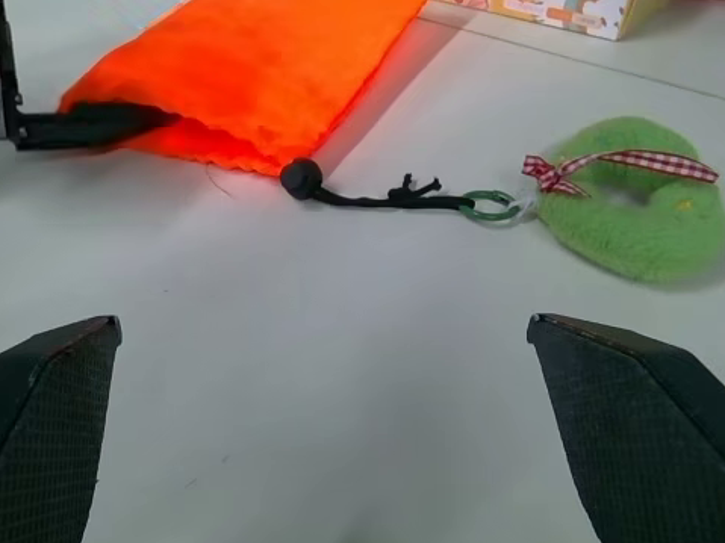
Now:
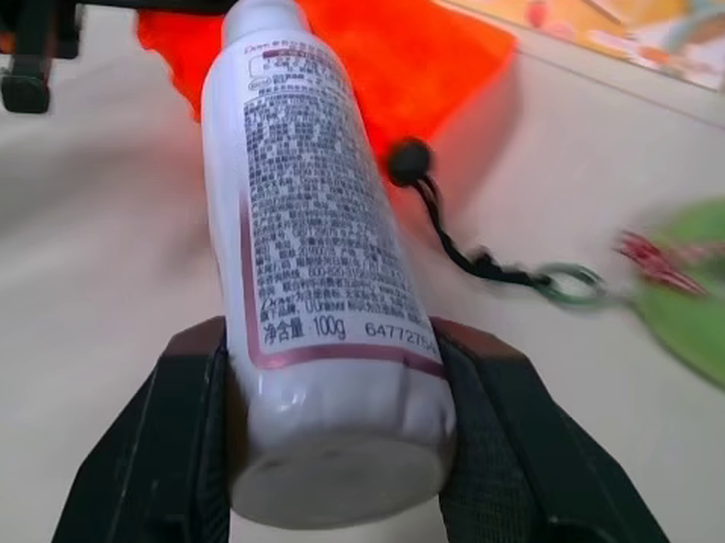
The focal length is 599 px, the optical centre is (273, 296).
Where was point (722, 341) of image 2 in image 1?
[606, 231]
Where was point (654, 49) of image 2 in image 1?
[557, 9]
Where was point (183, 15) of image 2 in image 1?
moved
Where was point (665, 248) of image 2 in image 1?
[557, 164]
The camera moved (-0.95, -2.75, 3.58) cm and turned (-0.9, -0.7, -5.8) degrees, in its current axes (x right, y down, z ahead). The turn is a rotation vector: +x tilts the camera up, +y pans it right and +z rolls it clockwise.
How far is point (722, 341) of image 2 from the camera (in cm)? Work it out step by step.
Match in image 1: (606, 231)
Lens distortion: too large to triangulate
Depth by eye ≈ 17.5 cm
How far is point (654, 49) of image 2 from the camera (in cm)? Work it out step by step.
Match in image 1: (557, 9)
Lens distortion: small
Without the rotation = (557, 9) rotated by (0.9, 0.7, 5.8) degrees = (597, 27)
Parallax in x = 597 - 654 = -57 px
Pixels from centre = 597 - 273 = 324 px
Depth = (focal length * move right - pixels from centre * move ahead) / parallax = (599 * (-0.95) - 324 * 3.58) / (-57) = (-569.05 - 1159.92) / (-57) = -1728.97 / (-57) = 30.3 cm
